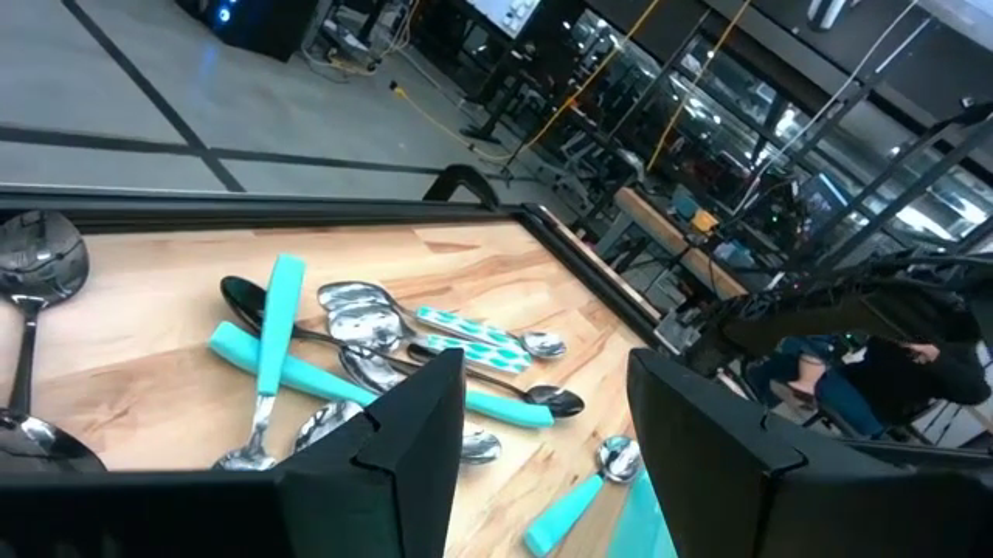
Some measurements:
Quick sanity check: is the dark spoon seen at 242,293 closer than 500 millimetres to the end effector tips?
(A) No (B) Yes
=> (B)
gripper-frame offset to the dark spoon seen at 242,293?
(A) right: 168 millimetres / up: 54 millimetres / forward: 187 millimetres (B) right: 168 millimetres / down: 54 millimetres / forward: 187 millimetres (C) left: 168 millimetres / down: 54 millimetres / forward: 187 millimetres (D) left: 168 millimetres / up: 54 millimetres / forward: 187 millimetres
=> (C)
